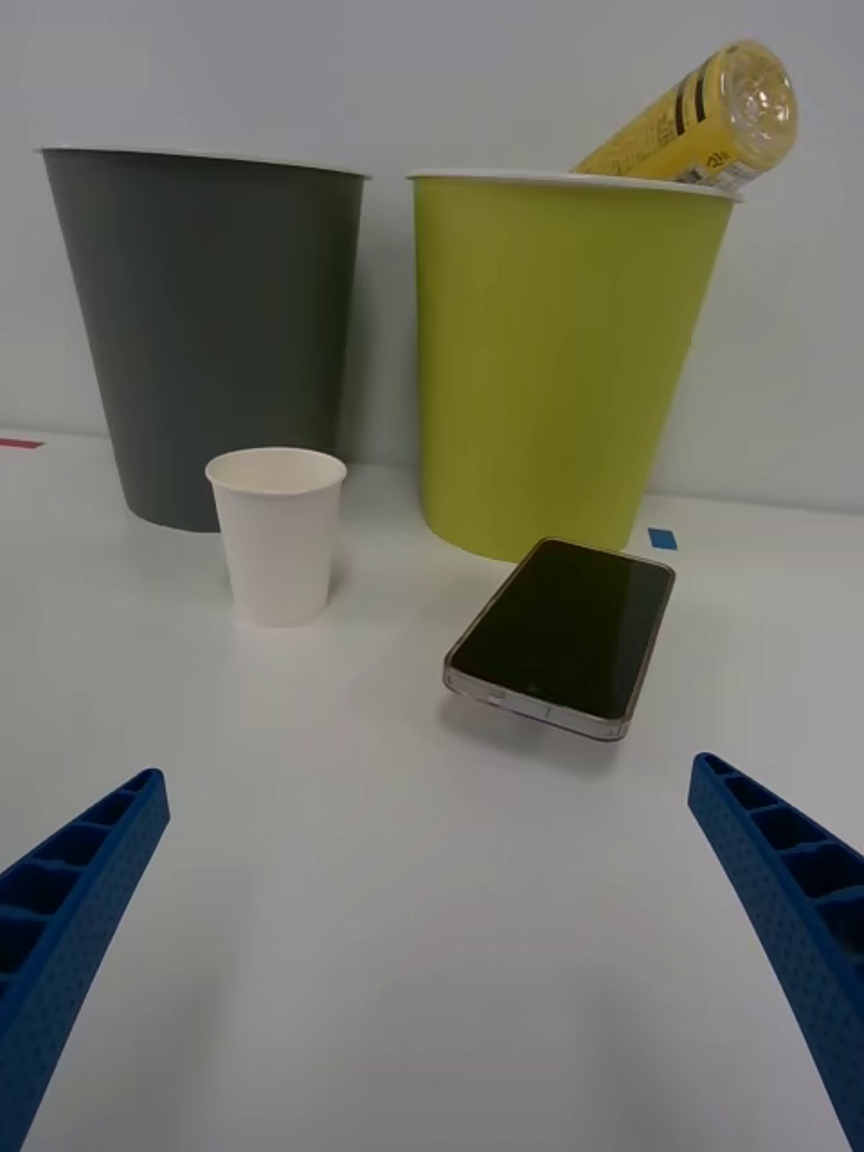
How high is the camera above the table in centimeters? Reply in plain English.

The camera is at 20.8cm.

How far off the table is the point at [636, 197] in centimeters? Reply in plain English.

It's 22.3cm up.

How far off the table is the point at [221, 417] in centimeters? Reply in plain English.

It's 8.5cm up.

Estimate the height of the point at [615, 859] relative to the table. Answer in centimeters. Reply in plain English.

It's 0.0cm up.

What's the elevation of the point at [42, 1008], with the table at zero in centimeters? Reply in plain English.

It's 11.4cm up.

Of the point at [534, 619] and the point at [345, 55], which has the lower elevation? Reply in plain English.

The point at [534, 619] is lower.

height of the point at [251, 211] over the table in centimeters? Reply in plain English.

Its height is 20.4cm.

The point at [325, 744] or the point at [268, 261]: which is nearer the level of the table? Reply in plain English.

It's the point at [325, 744].

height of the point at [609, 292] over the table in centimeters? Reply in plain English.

It's 17.7cm up.

